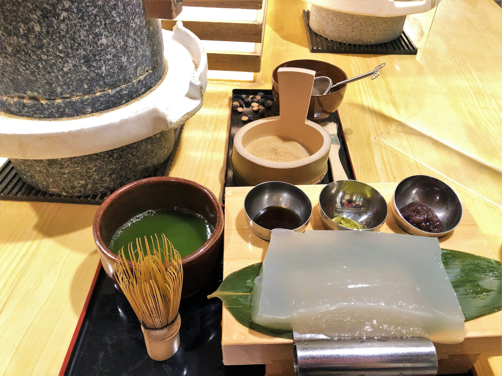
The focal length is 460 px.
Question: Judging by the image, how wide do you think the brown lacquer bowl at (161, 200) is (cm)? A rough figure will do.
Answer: 12

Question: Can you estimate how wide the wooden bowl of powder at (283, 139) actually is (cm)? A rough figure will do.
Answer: 10

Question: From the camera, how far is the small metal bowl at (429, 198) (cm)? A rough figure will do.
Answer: 48

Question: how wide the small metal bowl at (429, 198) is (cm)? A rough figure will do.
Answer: 7

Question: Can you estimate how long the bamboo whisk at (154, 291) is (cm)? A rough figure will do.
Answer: 10

